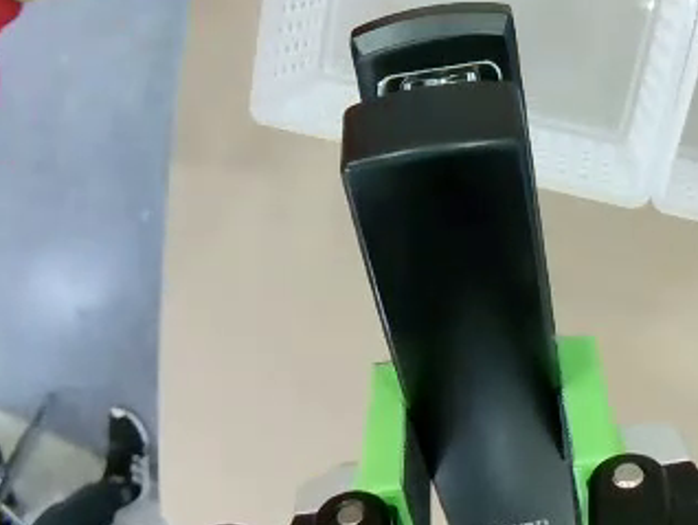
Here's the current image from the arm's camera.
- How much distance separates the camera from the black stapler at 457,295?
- 11.8 cm.
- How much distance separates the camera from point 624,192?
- 37.6 cm.
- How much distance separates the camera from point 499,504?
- 14.3 cm.
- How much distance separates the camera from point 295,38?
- 42.2 cm.
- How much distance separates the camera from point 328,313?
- 53.9 cm.
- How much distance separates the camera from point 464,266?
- 11.5 cm.
